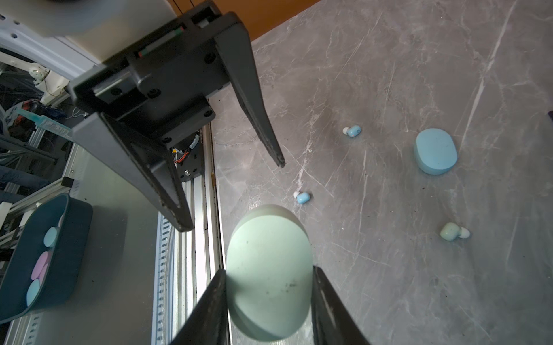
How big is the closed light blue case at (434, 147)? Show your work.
Real span ≈ 6.2 cm
Endpoints: (429, 128), (441, 174)
Apparent span = √((441 - 429)² + (174 - 128)²) = 48 px
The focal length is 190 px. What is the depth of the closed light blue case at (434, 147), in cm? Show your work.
Distance from the camera = focal length × real span / apparent span = 190 × 6.2 / 48 = 24.5 cm
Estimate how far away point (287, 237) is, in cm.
8.6
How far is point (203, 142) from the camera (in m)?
0.470
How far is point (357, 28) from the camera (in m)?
0.431
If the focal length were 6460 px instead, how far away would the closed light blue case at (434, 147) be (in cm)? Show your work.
Distance from the camera = focal length × real span / apparent span = 6460 × 6.2 / 48 = 834.4 cm
